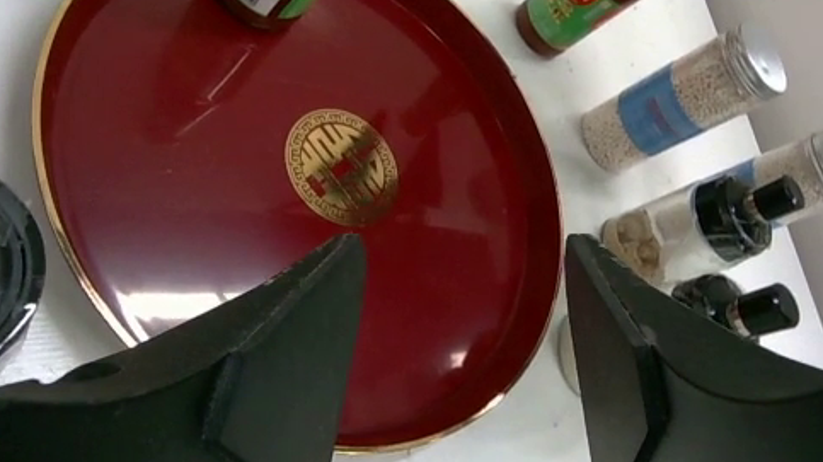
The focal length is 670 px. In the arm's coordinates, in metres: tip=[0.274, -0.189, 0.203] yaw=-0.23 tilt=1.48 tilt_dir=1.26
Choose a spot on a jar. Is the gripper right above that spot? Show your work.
Jar: at (725, 79)
Spot straight below the gripper: (170, 403)
Error right in the picture ≈ 0.270 m
Error up in the picture ≈ 0.234 m
Picture right, in the arm's axes = (cos(yaw), sin(yaw)) = (cos(-0.23), sin(-0.23)) = (0.974, -0.228)
Picture up, in the arm's axes = (-sin(yaw), cos(yaw)) = (0.228, 0.974)
Move = error right * picture right + error up * picture up = 0.270 * (0.974, -0.228) + 0.234 * (0.228, 0.974) = (0.316, 0.166) m
New position = tip + move = (0.274, -0.189) + (0.316, 0.166) = (0.590, -0.023) m
Length of the move = sqrt(0.316^2 + 0.166^2) = 0.357 m
Lined up (within 0.02 m)? 0.357 >= 0.02, so no
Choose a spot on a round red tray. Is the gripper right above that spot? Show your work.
Round red tray: at (207, 147)
Spot straight below the gripper: (170, 403)
Error right in the picture ≈ -0.013 m (measured in the arm's xy plane; from this camera angle, the point appears right of the landing spot)
Error up in the picture ≈ 0.118 m
Picture right, in the arm's axes = (cos(yaw), sin(yaw)) = (cos(-0.23), sin(-0.23)) = (0.974, -0.228)
Picture up, in the arm's axes = (-sin(yaw), cos(yaw)) = (0.228, 0.974)
Move = error right * picture right + error up * picture up = -0.013 * (0.974, -0.228) + 0.118 * (0.228, 0.974) = (0.014, 0.118) m
New position = tip + move = (0.274, -0.189) + (0.014, 0.118) = (0.288, -0.071) m
Length of the move = sqrt(0.014^2 + 0.118^2) = 0.119 m
Lined up (within 0.02 m)? 0.119 >= 0.02, so no
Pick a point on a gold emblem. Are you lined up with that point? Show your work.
Gold emblem: at (343, 169)
Spot straight below the gripper: (170, 403)
Error right in the picture ≈ 0.060 m
Error up in the picture ≈ 0.135 m
Picture right, in the arm's axes = (cos(yaw), sin(yaw)) = (cos(-0.23), sin(-0.23)) = (0.974, -0.228)
Picture up, in the arm's axes = (-sin(yaw), cos(yaw)) = (0.228, 0.974)
Move = error right * picture right + error up * picture up = 0.060 * (0.974, -0.228) + 0.135 * (0.228, 0.974) = (0.089, 0.118) m
New position = tip + move = (0.274, -0.189) + (0.089, 0.118) = (0.363, -0.071) m
Length of the move = sqrt(0.089^2 + 0.118^2) = 0.148 m
Lined up (within 0.02 m)? 0.148 >= 0.02, so no
